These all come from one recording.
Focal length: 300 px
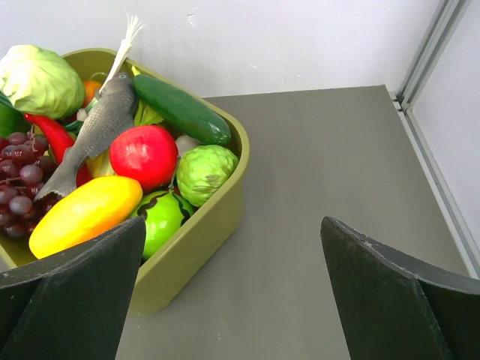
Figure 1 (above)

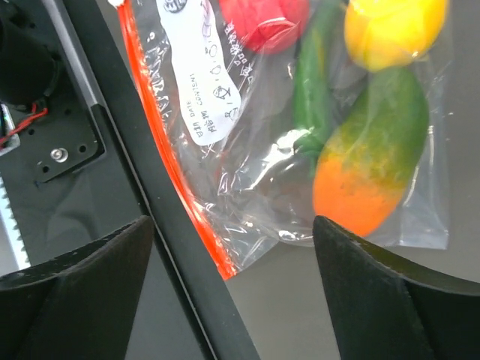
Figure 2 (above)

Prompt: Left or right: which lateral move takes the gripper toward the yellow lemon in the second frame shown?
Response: right

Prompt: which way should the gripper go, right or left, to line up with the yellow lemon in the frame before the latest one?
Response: left

